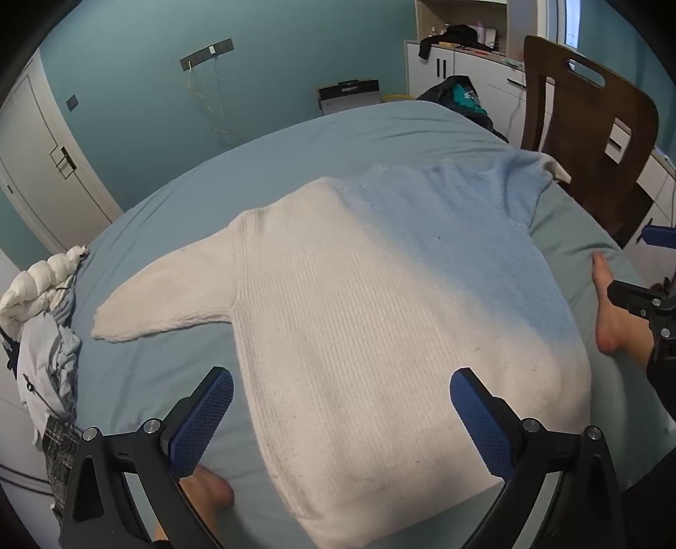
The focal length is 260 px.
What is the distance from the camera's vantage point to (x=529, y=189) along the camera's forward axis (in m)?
0.478

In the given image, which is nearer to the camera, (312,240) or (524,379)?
(524,379)

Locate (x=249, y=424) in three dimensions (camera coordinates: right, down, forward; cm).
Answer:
(-13.1, 19.2, 32.2)

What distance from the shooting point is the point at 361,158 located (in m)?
0.624

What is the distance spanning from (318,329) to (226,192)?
1.658ft

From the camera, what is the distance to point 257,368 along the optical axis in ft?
1.186

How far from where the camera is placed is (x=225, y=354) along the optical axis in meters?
0.387

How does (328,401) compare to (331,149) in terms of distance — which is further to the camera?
(331,149)

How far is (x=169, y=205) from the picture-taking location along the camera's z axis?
674 millimetres

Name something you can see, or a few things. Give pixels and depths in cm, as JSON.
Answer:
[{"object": "knitted sweater", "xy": [359, 304], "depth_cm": 39.0}]

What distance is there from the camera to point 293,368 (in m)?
0.353

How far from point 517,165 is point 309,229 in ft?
1.900

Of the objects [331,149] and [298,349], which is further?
[331,149]

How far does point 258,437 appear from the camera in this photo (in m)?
0.308

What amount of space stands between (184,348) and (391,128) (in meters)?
0.813

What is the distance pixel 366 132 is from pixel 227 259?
564 millimetres

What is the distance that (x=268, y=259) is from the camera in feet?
1.526

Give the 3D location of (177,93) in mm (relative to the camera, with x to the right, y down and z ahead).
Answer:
(-991, -1189, 1007)
